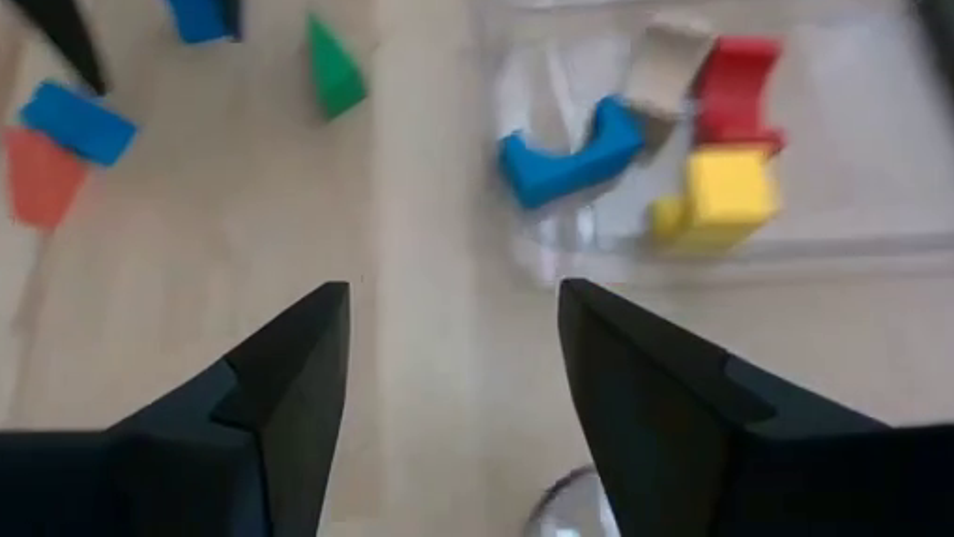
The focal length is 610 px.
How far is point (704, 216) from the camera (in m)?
0.237
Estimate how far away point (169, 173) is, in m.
0.348
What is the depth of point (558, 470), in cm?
26.8
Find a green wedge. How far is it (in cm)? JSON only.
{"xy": [335, 66], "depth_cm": 32.9}
